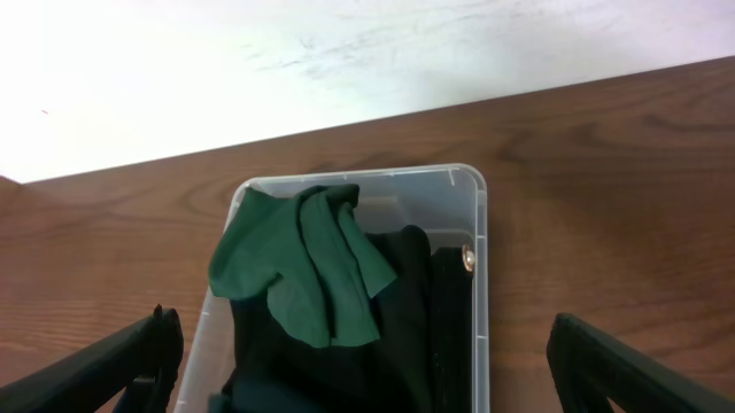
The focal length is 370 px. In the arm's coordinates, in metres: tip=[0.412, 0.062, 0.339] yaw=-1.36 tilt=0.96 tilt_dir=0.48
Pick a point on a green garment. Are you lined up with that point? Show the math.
Green garment: pixel (294, 251)
Going straight down, the gripper lands at: (471, 379)
Gap right in the image ~ -0.134 m
Gap up in the image ~ 0.101 m
Image right, in the arm's axes = (cos(yaw), sin(yaw)) = (cos(-1.36), sin(-1.36)) = (0.209, -0.978)
Image up, in the arm's axes = (-sin(yaw), cos(yaw)) = (0.978, 0.209)
Move = gap right * image right + gap up * image up = -0.134 * (0.209, -0.978) + 0.101 * (0.978, 0.209) = (0.071, 0.152) m
Goal = tip + move = (0.412, 0.062) + (0.071, 0.152) = (0.483, 0.214) m
Length of the move = sqrt(0.071**2 + 0.152**2) = 0.168 m
Lined up (within 0.02 m)? 0.168 >= 0.02, so no
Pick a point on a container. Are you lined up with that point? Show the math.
Container: pixel (430, 196)
Going straight down, the gripper lands at: (471, 379)
Gap right in the image ~ -0.024 m
Gap up in the image ~ 0.177 m
Image right, in the arm's axes = (cos(yaw), sin(yaw)) = (cos(-1.36), sin(-1.36)) = (0.209, -0.978)
Image up, in the arm's axes = (-sin(yaw), cos(yaw)) = (0.978, 0.209)
Move = gap right * image right + gap up * image up = -0.024 * (0.209, -0.978) + 0.177 * (0.978, 0.209) = (0.168, 0.060) m
Goal = tip + move = (0.412, 0.062) + (0.168, 0.060) = (0.580, 0.122) m
Length of the move = sqrt(0.168**2 + 0.060**2) = 0.178 m
Lined up (within 0.02 m)? 0.178 >= 0.02, so no
